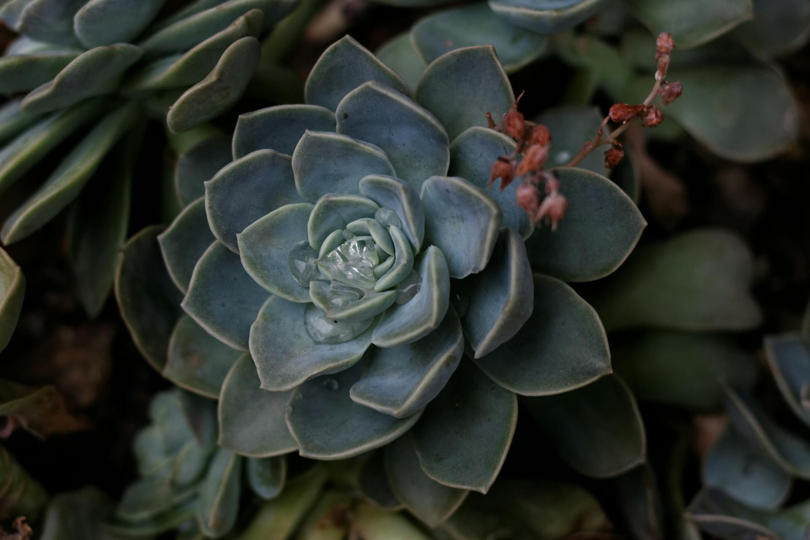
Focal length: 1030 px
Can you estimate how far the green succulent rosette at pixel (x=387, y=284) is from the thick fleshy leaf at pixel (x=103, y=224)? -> approximately 10.1 cm
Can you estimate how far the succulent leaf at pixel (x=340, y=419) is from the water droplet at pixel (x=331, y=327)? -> approximately 2.3 cm
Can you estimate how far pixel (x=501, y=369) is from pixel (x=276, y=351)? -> approximately 5.5 cm
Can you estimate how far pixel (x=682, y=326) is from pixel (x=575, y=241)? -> approximately 7.7 cm
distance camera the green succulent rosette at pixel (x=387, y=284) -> approximately 24.6 cm
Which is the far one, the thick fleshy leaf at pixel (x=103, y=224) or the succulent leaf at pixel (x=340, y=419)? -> the thick fleshy leaf
